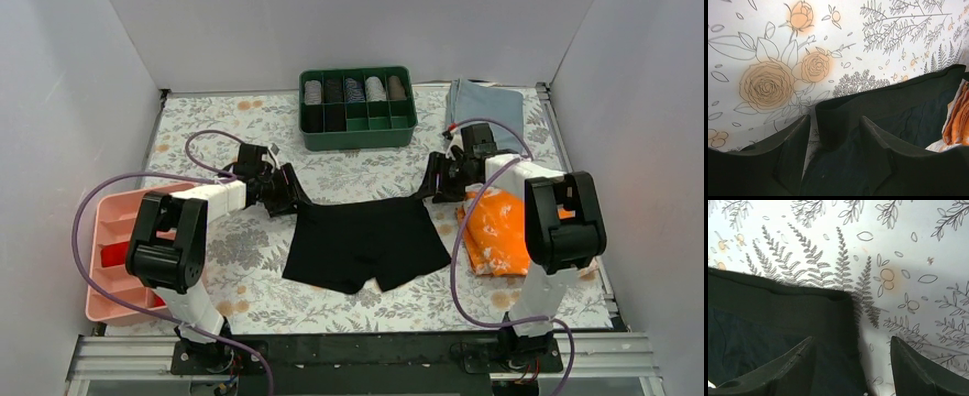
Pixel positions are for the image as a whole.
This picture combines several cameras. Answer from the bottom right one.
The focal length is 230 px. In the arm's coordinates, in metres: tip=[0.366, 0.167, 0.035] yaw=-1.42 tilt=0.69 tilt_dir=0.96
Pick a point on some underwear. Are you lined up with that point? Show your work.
Underwear: at (738, 327)
Where the gripper would land if lowered vertically: (867, 329)
Gap right in the image ≈ -0.152 m
Gap up in the image ≈ -0.037 m
Image right, in the arm's axes = (cos(yaw), sin(yaw)) = (cos(-1.42), sin(-1.42)) = (0.150, -0.989)
Image up, in the arm's axes = (-sin(yaw), cos(yaw)) = (0.989, 0.150)
Move = gap right * image right + gap up * image up = -0.152 * (0.150, -0.989) + (-0.037) * (0.989, 0.150) = (-0.059, 0.145) m
Target = tip + move = (0.366, 0.167) + (-0.059, 0.145) = (0.307, 0.312) m
Distance to move = sqrt((-0.059)^2 + 0.145^2) = 0.157 m
Lined up (within 0.02 m)? 0.157 >= 0.02, so no
